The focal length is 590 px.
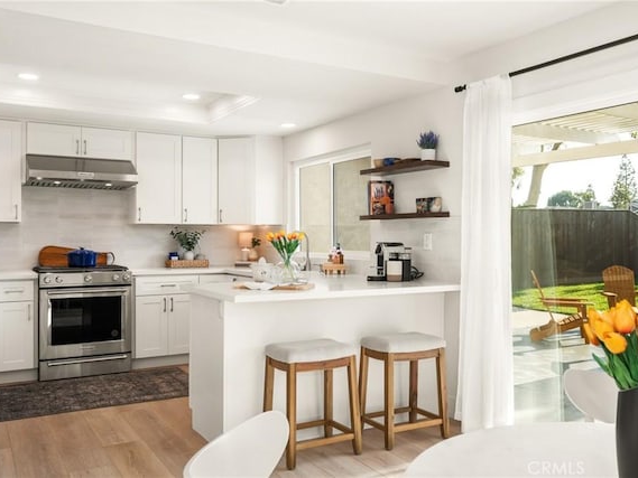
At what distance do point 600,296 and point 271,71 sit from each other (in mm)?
2382

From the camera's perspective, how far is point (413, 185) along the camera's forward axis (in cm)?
452

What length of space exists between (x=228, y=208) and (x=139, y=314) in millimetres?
1432

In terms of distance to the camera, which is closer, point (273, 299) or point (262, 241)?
point (273, 299)

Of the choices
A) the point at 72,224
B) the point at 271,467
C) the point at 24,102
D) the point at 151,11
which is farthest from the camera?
the point at 72,224

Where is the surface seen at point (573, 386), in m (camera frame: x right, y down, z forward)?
(0.91, 0.53, 2.10)

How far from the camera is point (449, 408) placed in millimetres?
4118

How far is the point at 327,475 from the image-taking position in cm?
311

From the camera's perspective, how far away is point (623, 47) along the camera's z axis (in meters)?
3.05

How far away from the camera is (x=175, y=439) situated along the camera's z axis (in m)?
3.65

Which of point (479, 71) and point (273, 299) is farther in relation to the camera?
point (479, 71)

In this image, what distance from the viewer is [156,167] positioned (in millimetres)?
5993

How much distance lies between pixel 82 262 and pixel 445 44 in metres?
3.83

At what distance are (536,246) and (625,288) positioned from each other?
2.13ft

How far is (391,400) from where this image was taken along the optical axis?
11.3 ft

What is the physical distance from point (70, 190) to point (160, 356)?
74.1 inches

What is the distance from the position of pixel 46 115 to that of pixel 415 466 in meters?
4.93

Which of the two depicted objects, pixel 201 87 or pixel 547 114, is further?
pixel 201 87

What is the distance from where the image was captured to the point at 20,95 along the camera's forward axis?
193 inches

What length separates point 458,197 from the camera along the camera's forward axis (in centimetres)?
408

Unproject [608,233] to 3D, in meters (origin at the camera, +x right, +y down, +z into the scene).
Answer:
(1.57, -0.03, 3.20)

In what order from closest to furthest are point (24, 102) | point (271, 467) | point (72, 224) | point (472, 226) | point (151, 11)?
point (271, 467)
point (151, 11)
point (472, 226)
point (24, 102)
point (72, 224)

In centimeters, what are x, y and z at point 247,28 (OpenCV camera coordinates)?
(-41, -120, 339)
